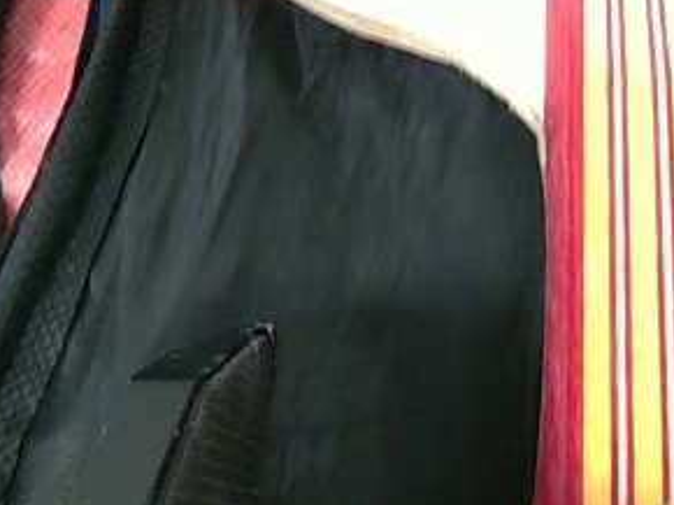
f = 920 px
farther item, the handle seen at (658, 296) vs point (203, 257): point (203, 257)
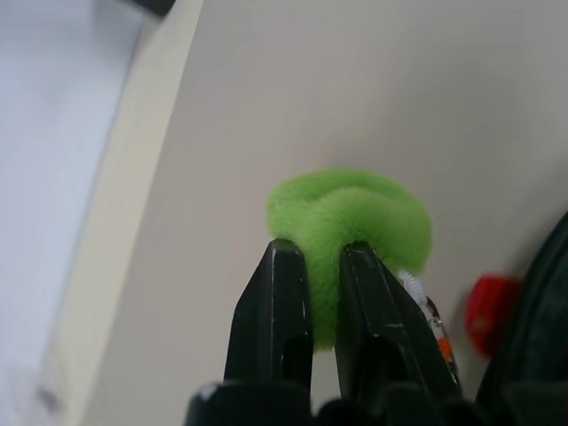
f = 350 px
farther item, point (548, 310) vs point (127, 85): point (127, 85)
